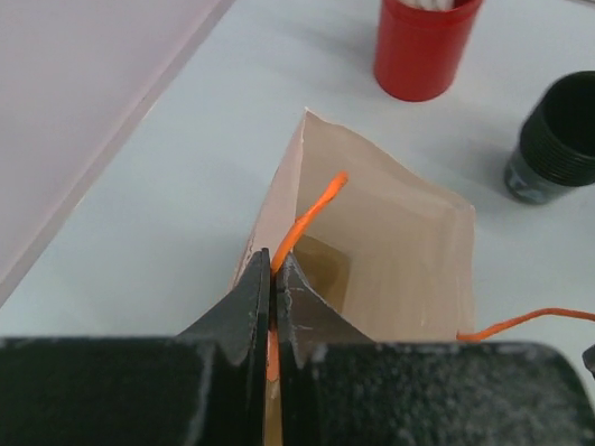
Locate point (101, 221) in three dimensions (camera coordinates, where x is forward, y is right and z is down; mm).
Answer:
(556, -255, -2)

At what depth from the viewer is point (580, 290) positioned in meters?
0.472

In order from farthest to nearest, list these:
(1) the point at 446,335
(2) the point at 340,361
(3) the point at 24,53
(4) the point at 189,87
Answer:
(4) the point at 189,87 → (3) the point at 24,53 → (1) the point at 446,335 → (2) the point at 340,361

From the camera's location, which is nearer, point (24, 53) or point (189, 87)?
point (24, 53)

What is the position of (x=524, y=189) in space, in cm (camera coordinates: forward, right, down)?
(46.6, 23.8, -3.5)

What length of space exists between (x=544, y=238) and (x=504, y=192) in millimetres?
65

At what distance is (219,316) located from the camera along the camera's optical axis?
9.1 centimetres

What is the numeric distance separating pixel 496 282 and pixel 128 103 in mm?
521

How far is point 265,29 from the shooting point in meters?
0.624

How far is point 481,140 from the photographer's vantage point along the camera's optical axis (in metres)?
0.536

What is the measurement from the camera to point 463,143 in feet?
1.761

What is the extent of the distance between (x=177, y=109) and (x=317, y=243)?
0.361 m

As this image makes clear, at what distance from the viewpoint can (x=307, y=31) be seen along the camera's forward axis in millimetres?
614

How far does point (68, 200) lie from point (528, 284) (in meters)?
0.572

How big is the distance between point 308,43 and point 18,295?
508 millimetres

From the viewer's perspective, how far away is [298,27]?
61.9 centimetres

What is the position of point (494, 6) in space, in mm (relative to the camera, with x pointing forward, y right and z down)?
(596, 269, -297)

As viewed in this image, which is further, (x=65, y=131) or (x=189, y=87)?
(x=189, y=87)

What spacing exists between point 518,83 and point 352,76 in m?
0.208

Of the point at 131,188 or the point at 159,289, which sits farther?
the point at 131,188

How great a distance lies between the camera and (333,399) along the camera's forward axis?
0.110ft

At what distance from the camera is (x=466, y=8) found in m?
0.423

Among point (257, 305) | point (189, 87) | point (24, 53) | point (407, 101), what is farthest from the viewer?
point (189, 87)
